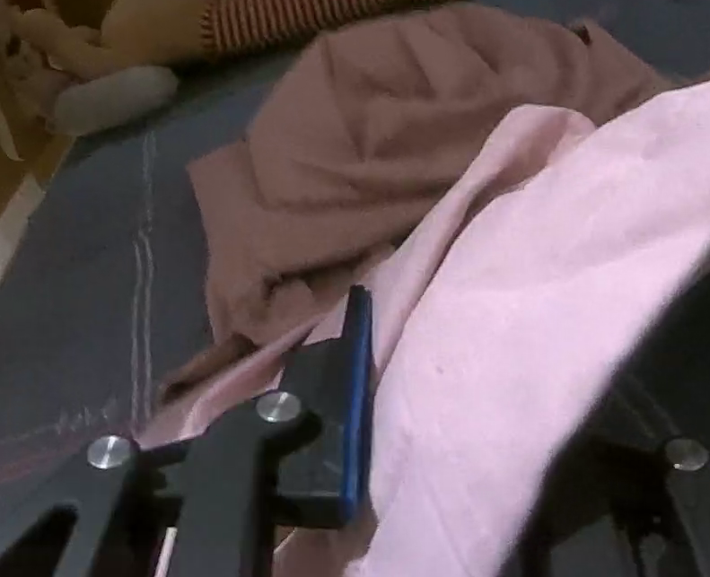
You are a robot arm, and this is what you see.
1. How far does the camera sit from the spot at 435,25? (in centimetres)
47.3 cm from the camera.
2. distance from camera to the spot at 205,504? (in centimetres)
Looks like 6.8 cm.
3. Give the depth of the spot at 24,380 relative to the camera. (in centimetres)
The depth is 47.7 cm.
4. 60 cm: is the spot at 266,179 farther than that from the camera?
No
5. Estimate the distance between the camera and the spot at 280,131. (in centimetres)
44.8 cm or so.
